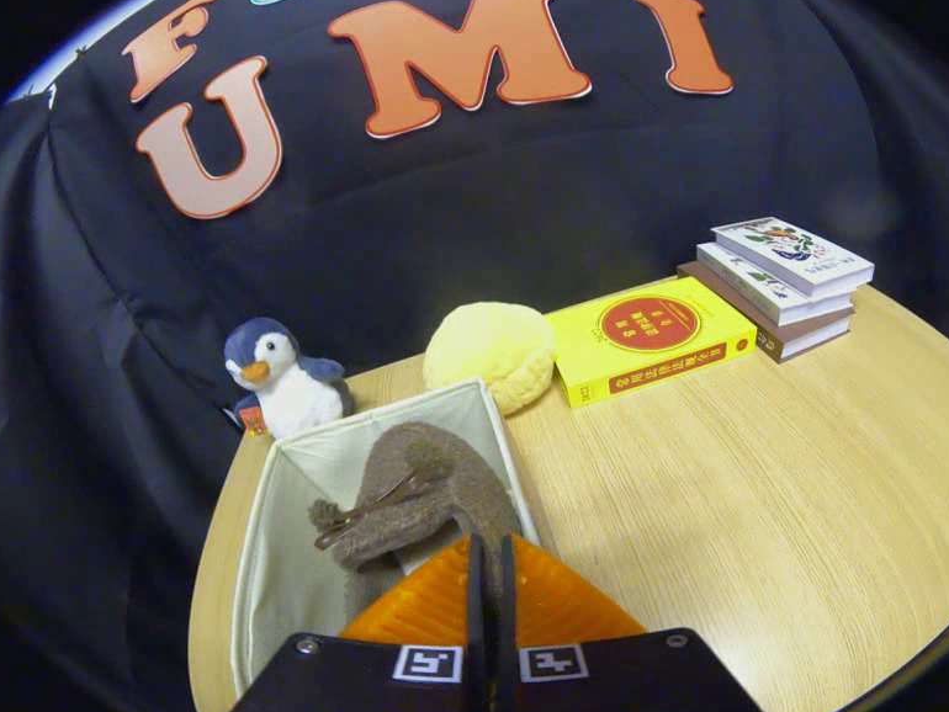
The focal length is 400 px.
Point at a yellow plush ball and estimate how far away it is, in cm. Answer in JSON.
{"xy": [492, 354], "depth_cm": 43.4}
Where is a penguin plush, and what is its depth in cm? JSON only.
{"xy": [282, 380], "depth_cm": 49.2}
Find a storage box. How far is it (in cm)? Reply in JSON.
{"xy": [272, 531], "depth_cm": 24.5}
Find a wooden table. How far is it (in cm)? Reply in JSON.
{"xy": [778, 506], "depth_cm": 27.8}
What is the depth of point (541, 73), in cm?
44.6
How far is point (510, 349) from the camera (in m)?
0.44
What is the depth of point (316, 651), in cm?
5.9
